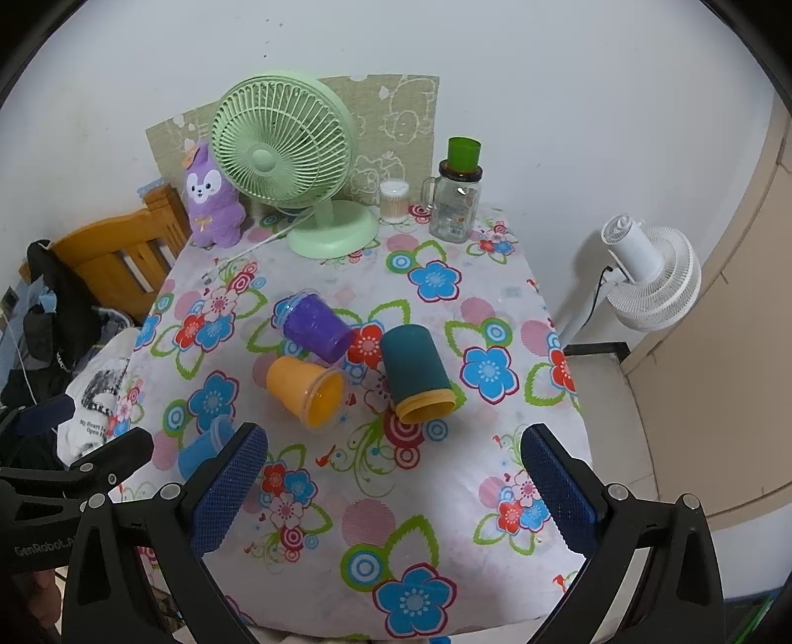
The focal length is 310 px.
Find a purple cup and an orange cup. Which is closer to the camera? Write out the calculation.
Purple cup: at (309, 323), depth ~ 35.8 cm
Orange cup: at (309, 390), depth ~ 29.6 cm
Depths: 29.6 < 35.8
Closer to the camera: orange cup
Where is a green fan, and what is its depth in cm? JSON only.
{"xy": [284, 137], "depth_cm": 28.4}
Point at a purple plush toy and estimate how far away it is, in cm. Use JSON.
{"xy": [216, 211], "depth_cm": 47.4}
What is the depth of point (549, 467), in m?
0.09
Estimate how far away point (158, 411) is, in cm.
34.0
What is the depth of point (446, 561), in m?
0.26
